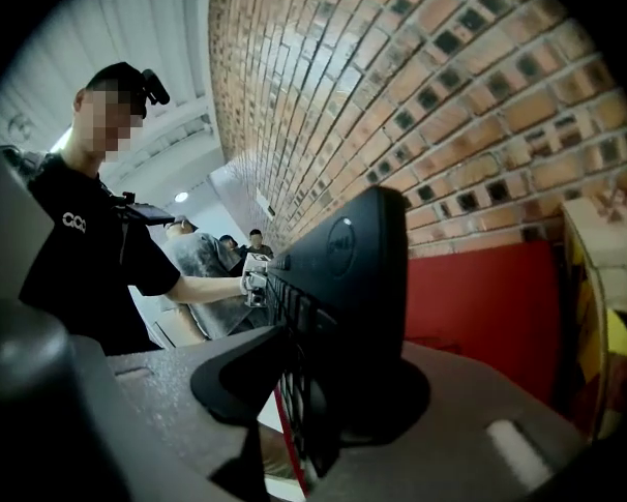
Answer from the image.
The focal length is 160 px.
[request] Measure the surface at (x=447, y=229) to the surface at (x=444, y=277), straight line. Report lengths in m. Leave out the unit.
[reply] 0.139
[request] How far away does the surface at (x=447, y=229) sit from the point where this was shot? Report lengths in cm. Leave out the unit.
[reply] 36.1
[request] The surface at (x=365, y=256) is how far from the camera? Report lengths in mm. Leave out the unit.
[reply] 49
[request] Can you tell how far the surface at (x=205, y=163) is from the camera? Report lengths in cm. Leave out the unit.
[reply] 158.9
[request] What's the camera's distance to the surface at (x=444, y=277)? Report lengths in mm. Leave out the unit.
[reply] 334
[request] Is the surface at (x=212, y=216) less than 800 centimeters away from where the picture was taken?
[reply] yes
